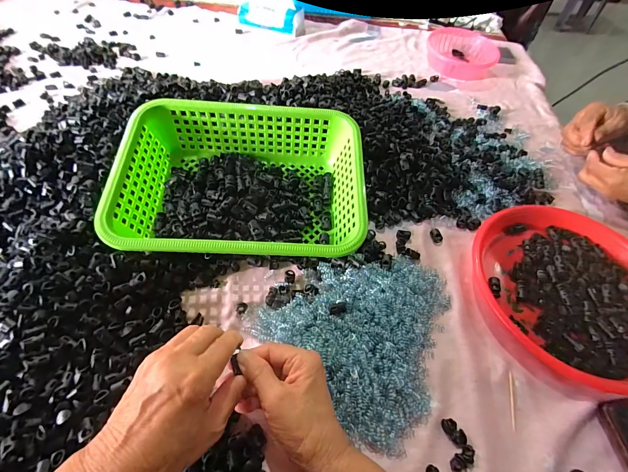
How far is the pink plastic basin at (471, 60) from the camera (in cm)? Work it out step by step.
Endpoints: (427, 53), (500, 53)
Real size ≈ 18.6 cm
Size in pixels = 500 − 427 = 73 px
Focal length ≈ 310 px
Depth = focal length × real size / size in pixels = 310 × 18.6 / 73 = 79.0 cm
